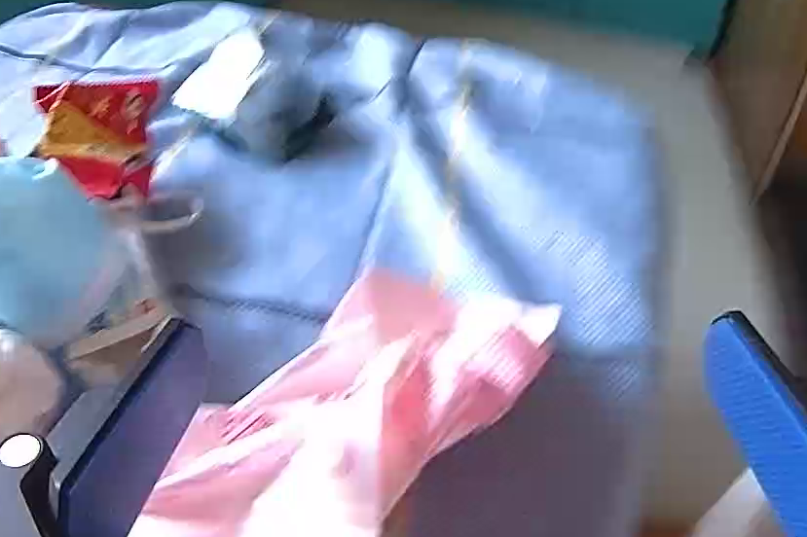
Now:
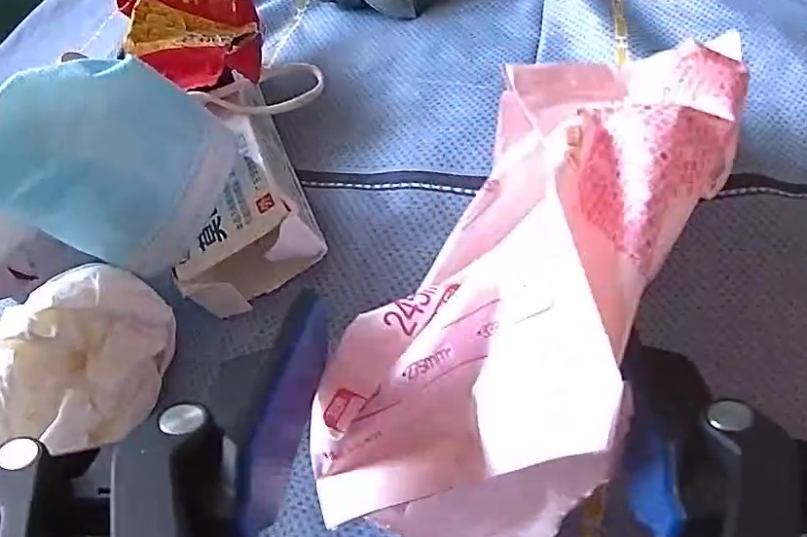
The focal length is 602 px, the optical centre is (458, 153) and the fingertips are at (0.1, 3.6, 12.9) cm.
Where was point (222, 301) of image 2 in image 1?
[103, 379]
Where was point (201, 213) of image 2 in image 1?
[94, 305]
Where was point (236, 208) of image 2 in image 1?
[121, 306]
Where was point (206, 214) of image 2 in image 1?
[98, 306]
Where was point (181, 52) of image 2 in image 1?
[90, 160]
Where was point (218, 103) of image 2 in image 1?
[115, 213]
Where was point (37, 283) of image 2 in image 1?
out of view
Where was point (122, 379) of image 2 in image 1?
[15, 428]
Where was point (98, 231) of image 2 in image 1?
[10, 303]
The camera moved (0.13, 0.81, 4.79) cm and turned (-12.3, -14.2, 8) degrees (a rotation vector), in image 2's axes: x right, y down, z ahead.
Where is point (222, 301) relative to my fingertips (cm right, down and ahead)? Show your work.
Match in image 1: (103, 379)
Lens distortion: too large to triangulate
Estimated depth ≈ 16.6 cm
Right of the camera ≈ -7.1 cm
Down from the camera ≈ 4.4 cm
From the fingertips = (right, down, depth) - fingertips = (-7.1, 4.4, 16.6) - (0.1, 3.6, 12.9) = (-7.2, 0.8, 3.7) cm
Between the fingers? no
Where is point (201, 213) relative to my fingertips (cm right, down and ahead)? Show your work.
Match in image 1: (94, 305)
Lens distortion: too large to triangulate
Estimated depth ≈ 16.1 cm
Right of the camera ≈ -7.4 cm
Down from the camera ≈ 1.7 cm
From the fingertips = (right, down, depth) - fingertips = (-7.4, 1.7, 16.1) - (0.1, 3.6, 12.9) = (-7.5, -1.9, 3.2) cm
Between the fingers? no
